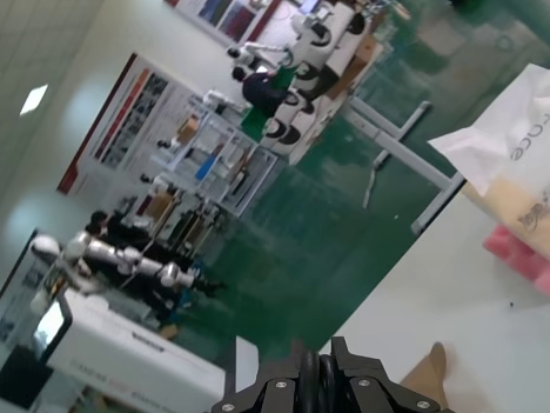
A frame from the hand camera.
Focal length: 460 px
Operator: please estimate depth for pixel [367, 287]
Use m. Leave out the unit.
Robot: 2.49
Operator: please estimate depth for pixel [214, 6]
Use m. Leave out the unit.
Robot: 6.14
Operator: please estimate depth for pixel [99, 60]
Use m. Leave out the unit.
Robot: 6.55
